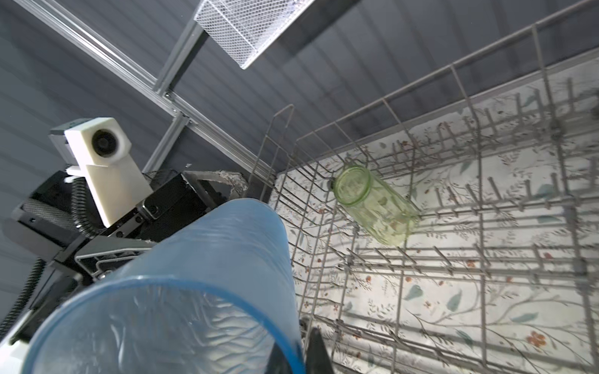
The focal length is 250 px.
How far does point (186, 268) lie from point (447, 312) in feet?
1.34

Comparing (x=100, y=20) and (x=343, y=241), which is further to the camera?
(x=100, y=20)

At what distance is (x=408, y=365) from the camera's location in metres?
0.36

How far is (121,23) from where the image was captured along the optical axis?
2.136ft

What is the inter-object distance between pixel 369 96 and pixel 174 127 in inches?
23.28

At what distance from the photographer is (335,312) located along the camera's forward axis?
0.49m

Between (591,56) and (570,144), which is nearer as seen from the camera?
(570,144)

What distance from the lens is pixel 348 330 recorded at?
0.45 metres

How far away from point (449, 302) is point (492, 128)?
0.29m

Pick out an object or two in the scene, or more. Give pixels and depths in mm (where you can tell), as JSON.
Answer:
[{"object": "see-through blue tumbler", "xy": [186, 289]}, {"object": "green tumbler", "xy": [377, 206], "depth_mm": 357}]

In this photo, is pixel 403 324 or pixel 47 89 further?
pixel 47 89

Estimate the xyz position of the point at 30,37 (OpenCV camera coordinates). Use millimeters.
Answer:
(-648, -338, 626)

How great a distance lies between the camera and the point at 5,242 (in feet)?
1.76

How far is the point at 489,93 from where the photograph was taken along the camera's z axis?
500 mm

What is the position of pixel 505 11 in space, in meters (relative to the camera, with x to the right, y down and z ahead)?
(0.326, -0.260, 0.412)

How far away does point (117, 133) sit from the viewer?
21.9 centimetres

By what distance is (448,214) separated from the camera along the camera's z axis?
430 millimetres

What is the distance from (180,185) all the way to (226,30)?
0.29 metres
